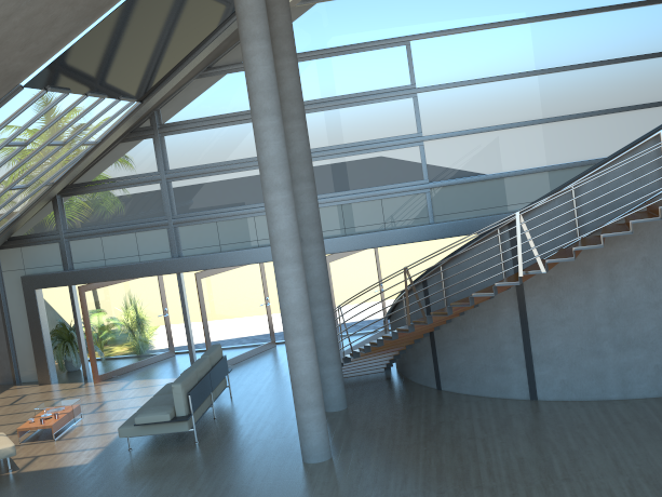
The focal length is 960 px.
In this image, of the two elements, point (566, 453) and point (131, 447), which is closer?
point (566, 453)

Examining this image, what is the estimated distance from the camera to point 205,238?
18512 millimetres

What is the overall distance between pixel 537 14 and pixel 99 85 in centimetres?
828

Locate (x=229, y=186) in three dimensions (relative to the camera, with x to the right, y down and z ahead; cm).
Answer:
(-195, -119, 1831)

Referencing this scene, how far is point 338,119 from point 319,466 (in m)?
7.87

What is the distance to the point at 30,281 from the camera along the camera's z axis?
19.3m

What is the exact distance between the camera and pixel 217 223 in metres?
18.4

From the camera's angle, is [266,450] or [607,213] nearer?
[607,213]

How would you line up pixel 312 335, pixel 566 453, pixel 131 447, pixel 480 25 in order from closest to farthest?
pixel 566 453 → pixel 312 335 → pixel 131 447 → pixel 480 25

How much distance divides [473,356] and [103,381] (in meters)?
8.29

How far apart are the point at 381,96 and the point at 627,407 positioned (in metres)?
7.67

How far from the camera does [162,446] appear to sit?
13784mm

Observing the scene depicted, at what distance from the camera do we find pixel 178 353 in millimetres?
20860

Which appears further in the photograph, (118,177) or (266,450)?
(118,177)

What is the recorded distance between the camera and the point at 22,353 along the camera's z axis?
1993 cm

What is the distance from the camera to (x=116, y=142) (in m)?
18.6

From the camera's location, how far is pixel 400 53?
58.2ft

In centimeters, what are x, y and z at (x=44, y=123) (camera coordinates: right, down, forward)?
(-426, -186, 1410)

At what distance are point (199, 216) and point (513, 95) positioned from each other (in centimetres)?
634

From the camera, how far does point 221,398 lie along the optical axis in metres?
16.2

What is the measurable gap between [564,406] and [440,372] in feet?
7.35

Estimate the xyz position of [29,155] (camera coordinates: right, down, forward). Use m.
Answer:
(-4.81, -1.49, 15.10)

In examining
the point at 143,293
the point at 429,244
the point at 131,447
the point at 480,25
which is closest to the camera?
the point at 131,447
